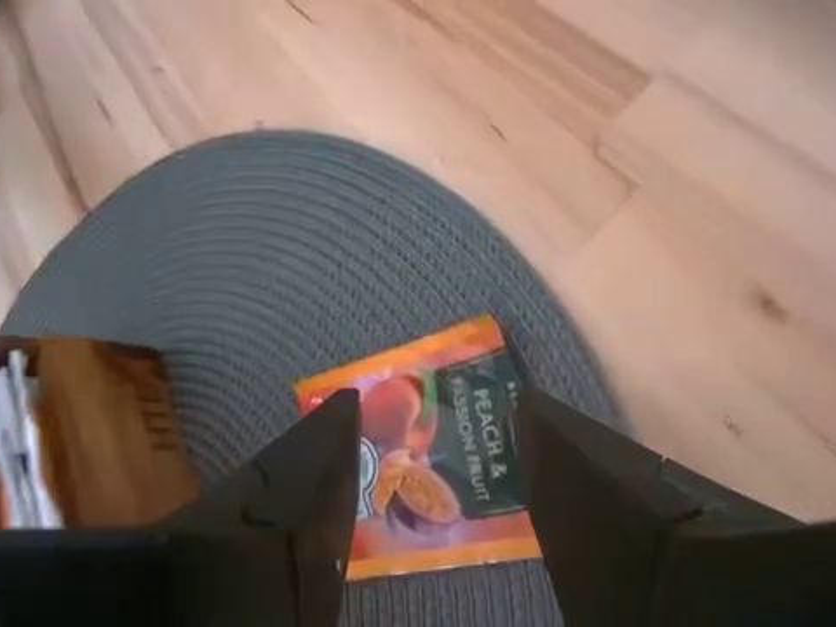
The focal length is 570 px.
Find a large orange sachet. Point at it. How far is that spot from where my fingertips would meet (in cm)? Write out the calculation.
Where the fingertips would meet: at (445, 413), depth ≈ 10.9 cm
Large orange sachet: at (443, 519), depth ≈ 15.8 cm
Ahead = object depth - fingertip depth = 15.8 - 10.9 = 4.9 cm
Right of the fingertips ≈ 0.4 cm
Down from the fingertips ≈ 3.8 cm
Straight-line distance = √(ahead² + right² + down²) = √(4.9² + 0.4² + 3.8²) = 6.2 cm
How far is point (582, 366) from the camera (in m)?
0.148
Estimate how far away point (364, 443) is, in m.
0.175
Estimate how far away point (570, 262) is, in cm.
15.7
